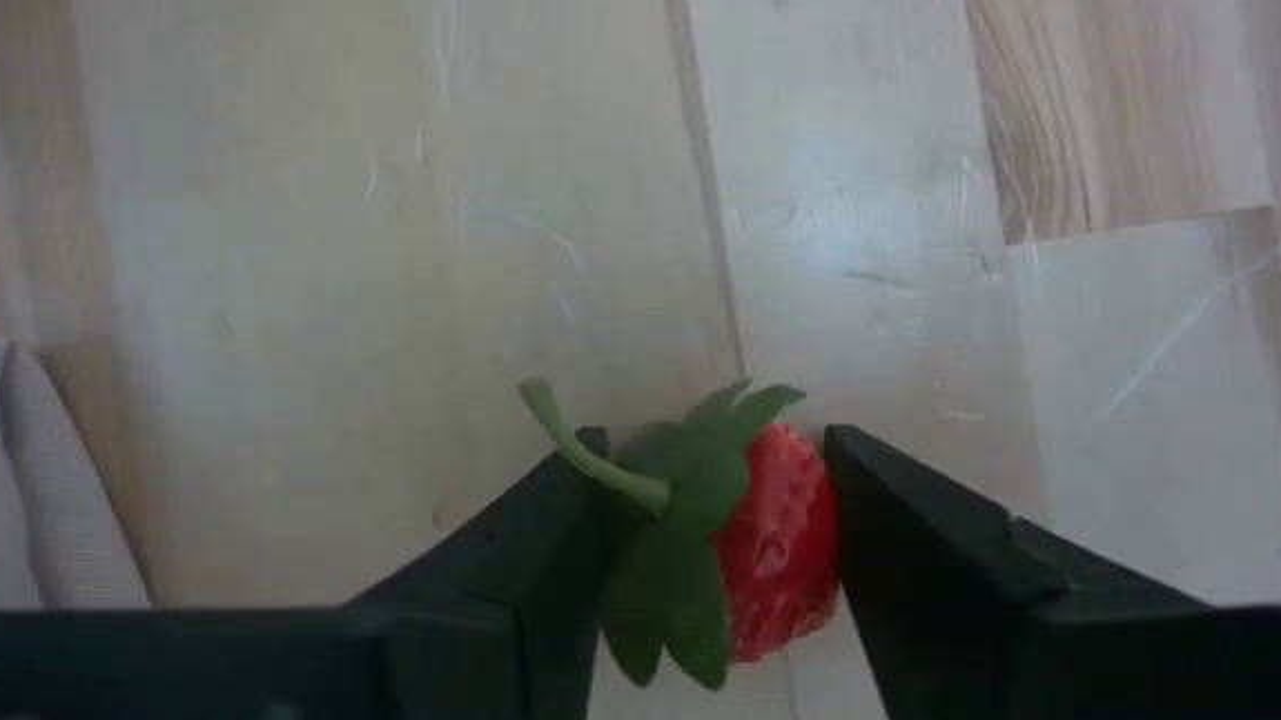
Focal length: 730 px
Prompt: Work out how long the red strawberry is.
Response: About 28 millimeters, I think.

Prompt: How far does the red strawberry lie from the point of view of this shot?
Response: About 90 millimeters from the camera.

